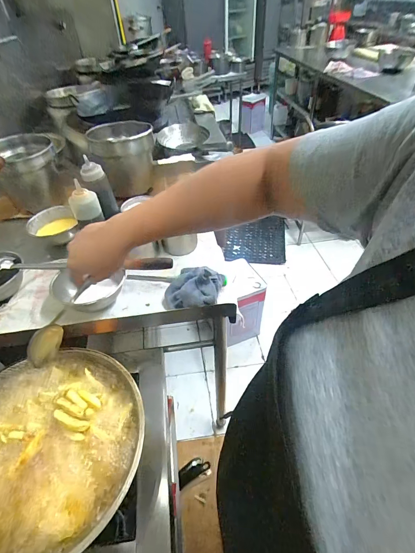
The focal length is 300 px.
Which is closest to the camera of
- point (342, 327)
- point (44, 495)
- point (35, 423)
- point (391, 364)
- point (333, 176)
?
point (391, 364)

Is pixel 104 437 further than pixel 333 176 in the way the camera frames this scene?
Yes

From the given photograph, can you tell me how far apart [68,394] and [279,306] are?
191.1cm

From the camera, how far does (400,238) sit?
20.1 centimetres

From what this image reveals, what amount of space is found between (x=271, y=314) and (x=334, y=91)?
5.545 ft

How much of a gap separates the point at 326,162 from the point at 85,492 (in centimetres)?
55.3

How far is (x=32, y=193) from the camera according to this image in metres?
1.077

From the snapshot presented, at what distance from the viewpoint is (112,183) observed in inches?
46.39

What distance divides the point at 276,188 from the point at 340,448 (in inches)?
11.22

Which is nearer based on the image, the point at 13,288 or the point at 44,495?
the point at 44,495

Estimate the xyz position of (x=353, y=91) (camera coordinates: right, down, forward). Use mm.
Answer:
(1058, -1345, 2270)

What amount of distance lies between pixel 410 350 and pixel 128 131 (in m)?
1.240

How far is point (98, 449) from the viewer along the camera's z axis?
486mm

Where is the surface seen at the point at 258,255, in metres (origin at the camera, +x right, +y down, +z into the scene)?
(0.358, -0.147, 2.163)

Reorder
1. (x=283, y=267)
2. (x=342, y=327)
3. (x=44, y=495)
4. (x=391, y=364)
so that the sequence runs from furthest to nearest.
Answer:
(x=283, y=267) → (x=44, y=495) → (x=342, y=327) → (x=391, y=364)

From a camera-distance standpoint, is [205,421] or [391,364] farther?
[205,421]

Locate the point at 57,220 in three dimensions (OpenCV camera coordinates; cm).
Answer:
(-50.8, -18.9, 99.7)

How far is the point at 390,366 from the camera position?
0.178 m

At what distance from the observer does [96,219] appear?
0.770m

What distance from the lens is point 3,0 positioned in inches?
75.92

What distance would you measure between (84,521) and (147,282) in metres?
0.508

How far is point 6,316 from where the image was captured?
72.0 cm

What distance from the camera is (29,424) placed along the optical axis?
1.694 ft
